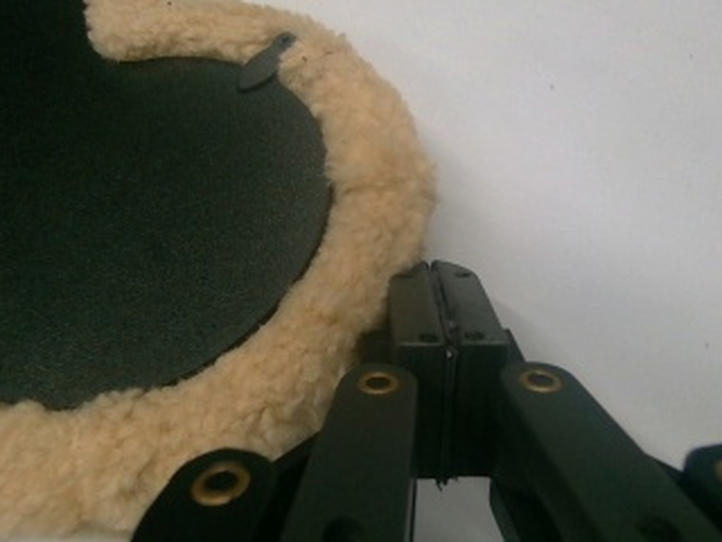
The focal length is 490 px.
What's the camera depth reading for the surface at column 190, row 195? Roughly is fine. 121 mm.
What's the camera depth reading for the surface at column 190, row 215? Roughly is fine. 116 mm.
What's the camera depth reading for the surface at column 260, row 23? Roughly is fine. 149 mm.
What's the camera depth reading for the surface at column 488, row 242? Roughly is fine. 127 mm.
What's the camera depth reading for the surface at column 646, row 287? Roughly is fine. 118 mm.
